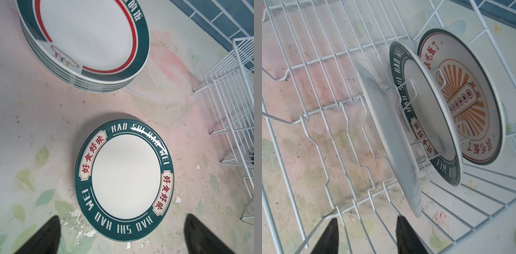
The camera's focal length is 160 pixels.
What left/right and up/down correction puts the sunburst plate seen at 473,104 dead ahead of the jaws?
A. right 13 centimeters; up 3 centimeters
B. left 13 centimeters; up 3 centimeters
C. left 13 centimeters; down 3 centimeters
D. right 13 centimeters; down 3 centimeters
A
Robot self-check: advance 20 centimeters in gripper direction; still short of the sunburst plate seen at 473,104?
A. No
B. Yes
A
